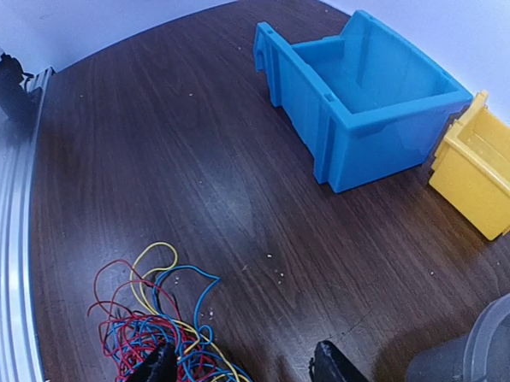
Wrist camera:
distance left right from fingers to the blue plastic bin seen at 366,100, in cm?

right: 17.4

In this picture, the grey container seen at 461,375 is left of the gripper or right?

right

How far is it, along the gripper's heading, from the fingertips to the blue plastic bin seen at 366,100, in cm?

32.8

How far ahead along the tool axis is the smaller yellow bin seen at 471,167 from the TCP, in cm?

14.8

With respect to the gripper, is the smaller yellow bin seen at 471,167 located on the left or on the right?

right

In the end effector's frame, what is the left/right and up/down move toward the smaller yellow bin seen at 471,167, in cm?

right: 21.7, up: 3.3

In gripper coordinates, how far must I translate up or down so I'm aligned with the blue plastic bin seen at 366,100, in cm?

up: 7.3

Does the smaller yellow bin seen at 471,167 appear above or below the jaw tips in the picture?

above

